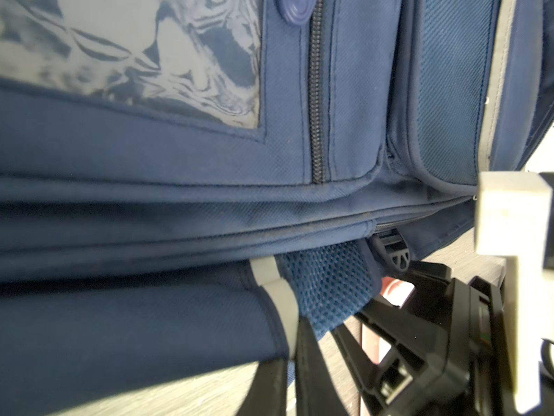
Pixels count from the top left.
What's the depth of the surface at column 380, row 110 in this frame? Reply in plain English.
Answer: By my estimate, the surface at column 380, row 110 is 4.4 inches from the camera.
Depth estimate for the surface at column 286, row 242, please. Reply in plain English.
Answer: From where the picture was taken, the surface at column 286, row 242 is about 3.7 inches away.
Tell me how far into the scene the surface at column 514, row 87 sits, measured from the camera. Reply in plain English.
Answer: The range from the camera to the surface at column 514, row 87 is 6.3 inches.
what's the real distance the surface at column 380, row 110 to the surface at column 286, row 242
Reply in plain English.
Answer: distance from the surface at column 380, row 110 to the surface at column 286, row 242 is roughly 3.0 inches
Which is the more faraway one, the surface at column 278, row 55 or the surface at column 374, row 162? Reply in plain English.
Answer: Between the surface at column 374, row 162 and the surface at column 278, row 55, the one that lies farther from the camera is the surface at column 374, row 162.
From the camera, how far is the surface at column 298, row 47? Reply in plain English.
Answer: The surface at column 298, row 47 appears at a camera distance of 3.4 inches.
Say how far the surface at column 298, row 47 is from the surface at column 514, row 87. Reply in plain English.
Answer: The distance from the surface at column 298, row 47 to the surface at column 514, row 87 is 7.1 inches.
